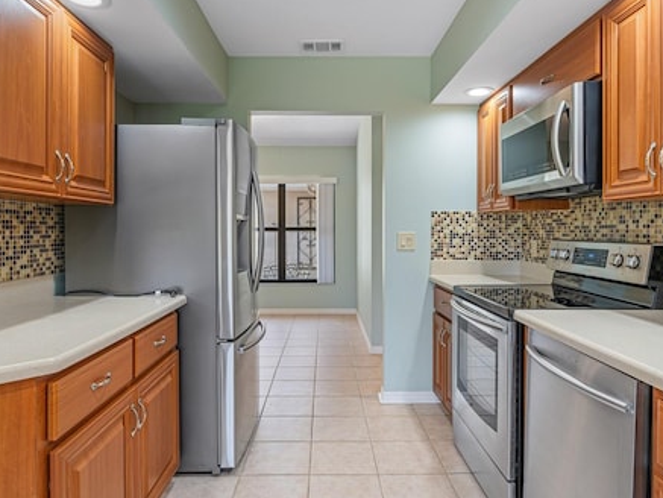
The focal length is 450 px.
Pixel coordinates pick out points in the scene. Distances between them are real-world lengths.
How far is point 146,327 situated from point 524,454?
1560 mm

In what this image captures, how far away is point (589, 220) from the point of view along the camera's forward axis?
7.85 feet

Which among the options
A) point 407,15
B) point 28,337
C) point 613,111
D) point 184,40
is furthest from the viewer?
point 407,15

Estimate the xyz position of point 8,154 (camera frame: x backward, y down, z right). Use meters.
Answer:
(-1.40, -0.30, -1.02)

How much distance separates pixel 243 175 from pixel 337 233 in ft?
13.5

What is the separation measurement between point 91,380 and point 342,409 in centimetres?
202

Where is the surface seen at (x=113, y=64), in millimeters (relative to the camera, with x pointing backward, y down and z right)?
(-2104, -884, -1045)

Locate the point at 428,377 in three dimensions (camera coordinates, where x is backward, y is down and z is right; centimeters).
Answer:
(-318, 90, 69)

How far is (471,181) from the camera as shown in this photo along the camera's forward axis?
10.3ft

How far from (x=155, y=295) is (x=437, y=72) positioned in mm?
2193

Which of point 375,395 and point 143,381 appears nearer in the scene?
point 143,381

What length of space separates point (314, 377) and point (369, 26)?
2.65 meters

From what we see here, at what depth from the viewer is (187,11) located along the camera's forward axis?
2.15m

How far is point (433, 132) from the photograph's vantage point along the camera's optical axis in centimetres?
313

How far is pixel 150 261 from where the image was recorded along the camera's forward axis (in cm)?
215

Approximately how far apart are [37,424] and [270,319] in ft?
16.5

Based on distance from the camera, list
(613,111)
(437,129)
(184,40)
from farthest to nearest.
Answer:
1. (437,129)
2. (184,40)
3. (613,111)

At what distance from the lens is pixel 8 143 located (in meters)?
1.40

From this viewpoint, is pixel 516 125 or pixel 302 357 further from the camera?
pixel 302 357

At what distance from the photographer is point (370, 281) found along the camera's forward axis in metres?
4.60

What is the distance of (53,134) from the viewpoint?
1646 millimetres

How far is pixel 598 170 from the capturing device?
1831 millimetres

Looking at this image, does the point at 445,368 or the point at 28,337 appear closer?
the point at 28,337
